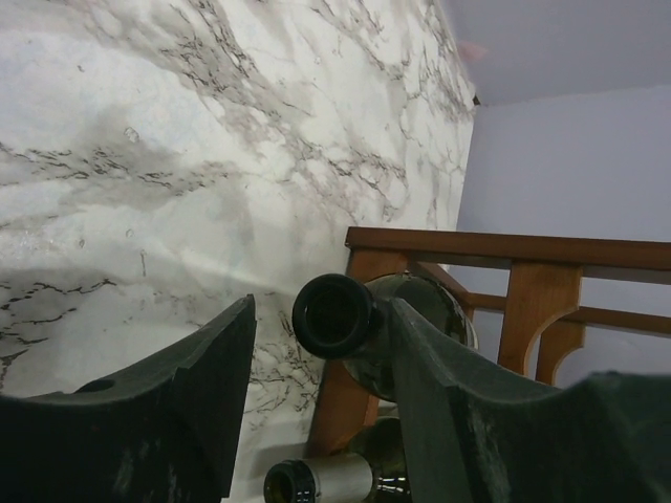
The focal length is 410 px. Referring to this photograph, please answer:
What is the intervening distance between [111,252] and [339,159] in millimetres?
172

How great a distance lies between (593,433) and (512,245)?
223 mm

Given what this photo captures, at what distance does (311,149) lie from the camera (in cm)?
26.5

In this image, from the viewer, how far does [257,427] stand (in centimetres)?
24.1

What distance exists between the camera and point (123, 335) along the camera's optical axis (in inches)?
6.61

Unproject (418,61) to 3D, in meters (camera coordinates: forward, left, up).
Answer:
(0.394, -0.077, 0.186)

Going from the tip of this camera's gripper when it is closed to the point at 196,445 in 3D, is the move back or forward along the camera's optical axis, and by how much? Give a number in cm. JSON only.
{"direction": "back", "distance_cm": 6.1}

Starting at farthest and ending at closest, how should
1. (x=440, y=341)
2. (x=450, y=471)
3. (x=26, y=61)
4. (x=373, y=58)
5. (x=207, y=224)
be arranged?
(x=373, y=58)
(x=207, y=224)
(x=26, y=61)
(x=440, y=341)
(x=450, y=471)

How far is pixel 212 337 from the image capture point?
0.341 ft

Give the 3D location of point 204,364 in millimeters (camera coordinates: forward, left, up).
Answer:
(94, 31, -25)

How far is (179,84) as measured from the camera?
7.13 inches

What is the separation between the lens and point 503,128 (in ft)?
1.913

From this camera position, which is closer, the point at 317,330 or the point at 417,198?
the point at 317,330

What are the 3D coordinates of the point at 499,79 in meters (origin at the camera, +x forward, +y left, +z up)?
(0.543, -0.214, 0.234)

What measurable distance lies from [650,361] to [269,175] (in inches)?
17.11

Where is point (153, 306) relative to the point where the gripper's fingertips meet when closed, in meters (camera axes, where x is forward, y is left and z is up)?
(0.030, 0.075, -0.003)

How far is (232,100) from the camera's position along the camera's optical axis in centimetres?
20.6

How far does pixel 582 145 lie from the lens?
1.709 ft

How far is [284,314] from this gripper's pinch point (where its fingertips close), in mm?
110

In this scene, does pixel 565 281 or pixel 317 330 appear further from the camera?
pixel 565 281

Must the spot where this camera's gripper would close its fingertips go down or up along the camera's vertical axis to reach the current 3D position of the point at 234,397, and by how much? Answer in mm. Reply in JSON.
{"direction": "down", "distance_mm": 22}

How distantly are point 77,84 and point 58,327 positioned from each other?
88mm

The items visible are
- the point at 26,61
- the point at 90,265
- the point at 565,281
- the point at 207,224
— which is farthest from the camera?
the point at 565,281

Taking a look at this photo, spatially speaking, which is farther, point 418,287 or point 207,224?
point 418,287

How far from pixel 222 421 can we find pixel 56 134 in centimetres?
11.5

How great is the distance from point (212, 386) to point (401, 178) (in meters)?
0.311

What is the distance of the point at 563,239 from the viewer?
0.231 meters
